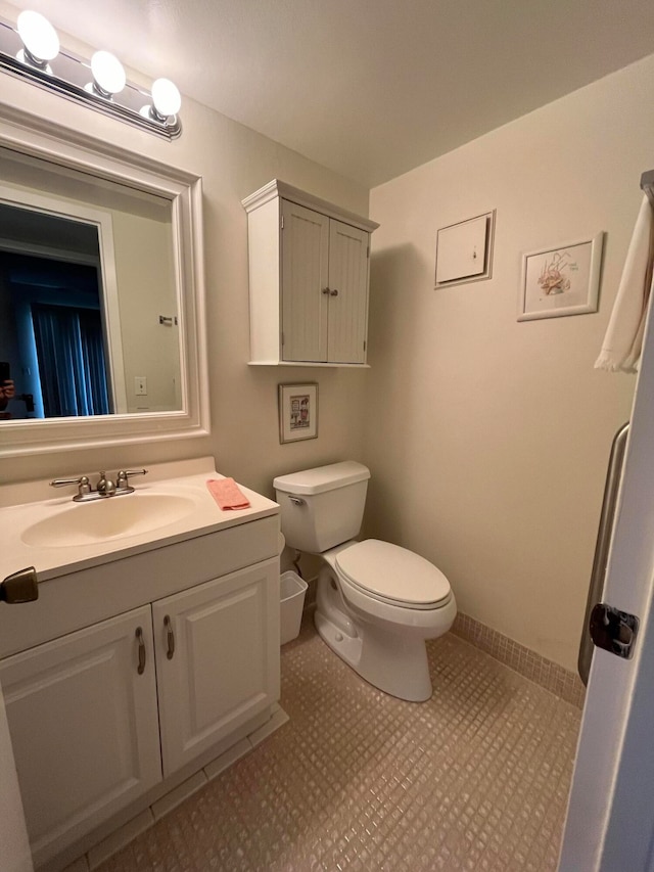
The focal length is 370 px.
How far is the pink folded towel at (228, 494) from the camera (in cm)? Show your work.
Opposite edges: (207, 481), (249, 506)
Real size ~ 16.3 cm
Size in pixels = sqrt((249 - 207)**2 + (506 - 481)**2) = 49 px
Depth = focal length * real size / size in pixels = 370 * 16.3 / 49 = 123.1 cm
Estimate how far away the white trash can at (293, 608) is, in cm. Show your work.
Opposite edges: (290, 570), (290, 643)
Real size ~ 33.0 cm
Size in pixels = 643 - 570 = 73 px
Depth = focal length * real size / size in pixels = 370 * 33.0 / 73 = 167.3 cm
